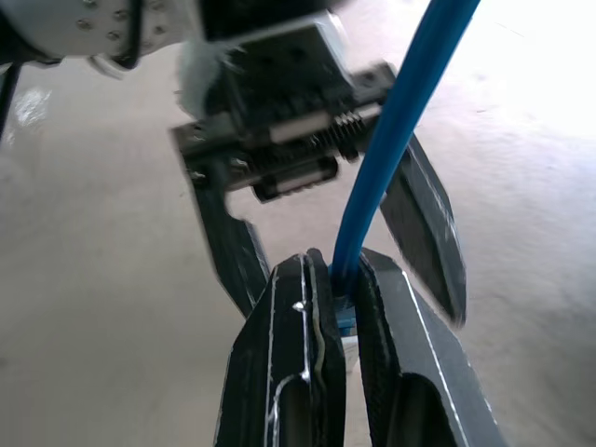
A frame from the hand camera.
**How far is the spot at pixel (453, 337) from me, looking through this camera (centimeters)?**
6

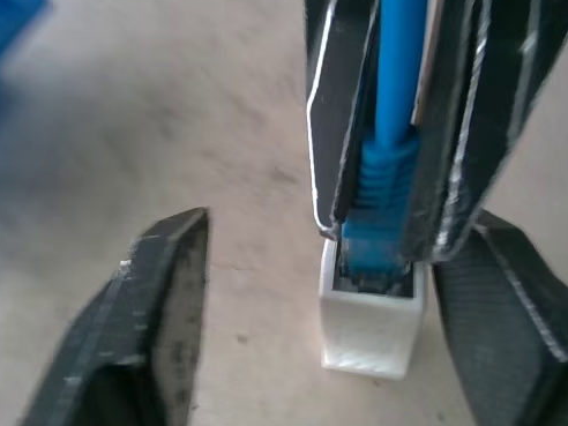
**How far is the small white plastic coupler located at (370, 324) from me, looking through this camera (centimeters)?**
9

